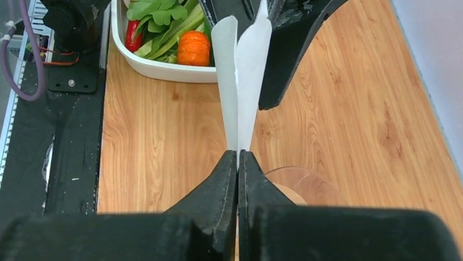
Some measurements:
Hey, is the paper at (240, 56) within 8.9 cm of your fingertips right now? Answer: Yep.
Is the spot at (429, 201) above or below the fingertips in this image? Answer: Below.
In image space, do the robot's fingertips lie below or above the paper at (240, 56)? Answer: Below.
